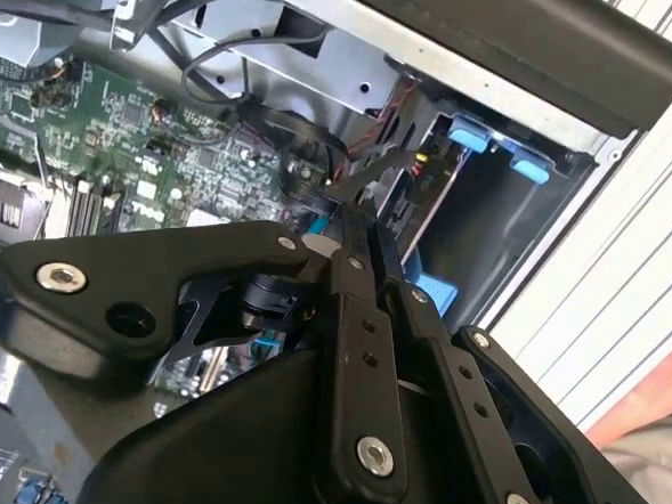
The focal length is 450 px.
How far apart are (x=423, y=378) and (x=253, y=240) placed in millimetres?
50

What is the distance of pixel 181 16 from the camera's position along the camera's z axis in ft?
0.741

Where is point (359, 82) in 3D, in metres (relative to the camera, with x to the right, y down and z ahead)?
(0.013, -0.089, 0.237)

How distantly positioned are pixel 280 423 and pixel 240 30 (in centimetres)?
21.3

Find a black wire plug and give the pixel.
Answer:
[372,175]

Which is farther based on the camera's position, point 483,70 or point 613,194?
point 613,194

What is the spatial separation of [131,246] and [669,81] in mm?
191

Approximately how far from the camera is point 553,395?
18.15 inches

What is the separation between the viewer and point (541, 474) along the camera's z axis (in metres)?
0.093

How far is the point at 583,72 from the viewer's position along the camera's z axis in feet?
0.536

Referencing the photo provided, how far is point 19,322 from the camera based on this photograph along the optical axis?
0.064 meters

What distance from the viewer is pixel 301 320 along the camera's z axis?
11.3cm

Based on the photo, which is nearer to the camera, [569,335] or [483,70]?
[483,70]

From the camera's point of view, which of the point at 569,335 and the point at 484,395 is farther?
the point at 569,335

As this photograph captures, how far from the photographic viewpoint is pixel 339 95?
0.241m

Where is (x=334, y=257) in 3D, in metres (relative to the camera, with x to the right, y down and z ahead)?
(0.000, 0.001, 0.123)

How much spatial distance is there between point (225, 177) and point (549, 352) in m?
0.343

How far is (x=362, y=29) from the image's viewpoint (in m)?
0.161
